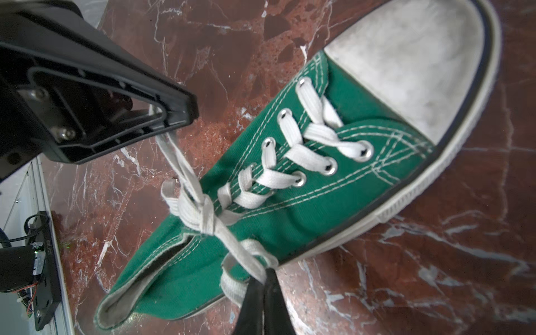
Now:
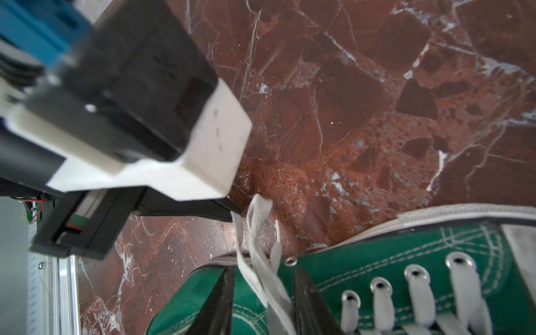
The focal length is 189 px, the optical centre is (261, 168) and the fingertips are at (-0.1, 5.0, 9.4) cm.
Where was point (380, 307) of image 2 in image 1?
[266, 155]
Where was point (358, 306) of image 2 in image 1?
[256, 168]
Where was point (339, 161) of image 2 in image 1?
[242, 98]
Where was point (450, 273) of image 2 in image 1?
[299, 96]
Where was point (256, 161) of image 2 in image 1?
[188, 138]
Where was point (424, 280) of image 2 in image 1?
[288, 115]
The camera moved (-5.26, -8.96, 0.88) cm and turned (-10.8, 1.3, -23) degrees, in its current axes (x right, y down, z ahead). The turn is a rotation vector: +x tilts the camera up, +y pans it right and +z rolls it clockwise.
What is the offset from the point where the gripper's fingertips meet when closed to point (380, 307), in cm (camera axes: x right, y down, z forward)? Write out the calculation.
Match in image 1: (266, 155)
Lens distortion: small
With the camera's turn undone = (266, 155) rotated by (10.8, -1.3, 23) degrees = (274, 122)
Shift in y = 122 - 307 = -185 px
Pixels from centre = 122 - 168 = -46 px
Depth = (focal length · move down - pixels from centre · move ahead) / shift = (189 · (-8.96) - (-46) · 0.88) / (-185) = (-1693.44 - (-40.48)) / (-185) = -1652.96 / (-185) = 8.9 cm
Right of the camera ≈ 5.6 cm
Down from the camera ≈ 6.1 cm
Offset = (right, down, depth) - fingertips = (5.6, 6.1, 8.9) - (-0.1, 5.0, 9.4) = (5.7, 1.1, -0.5) cm
Between the fingers? no
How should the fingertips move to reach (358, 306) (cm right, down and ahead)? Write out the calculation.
Match in image 1: (256, 168)
Lens distortion: small
With the camera's turn undone = (256, 168) rotated by (10.8, -1.3, 23) degrees = (259, 130)
Shift in y = 130 - 306 = -176 px
Pixels from centre = 130 - 168 = -38 px
Depth = (focal length · move down - pixels from centre · move ahead) / shift = (189 · (-8.96) - (-38) · 0.88) / (-176) = (-1693.44 - (-33.44)) / (-176) = -1660 / (-176) = 9.4 cm
Right of the camera ≈ 4.9 cm
Down from the camera ≈ 6.5 cm
Offset = (right, down, depth) - fingertips = (4.9, 6.5, 9.4) - (-0.1, 5.0, 9.4) = (5.0, 1.5, 0.0) cm
Between the fingers? maybe
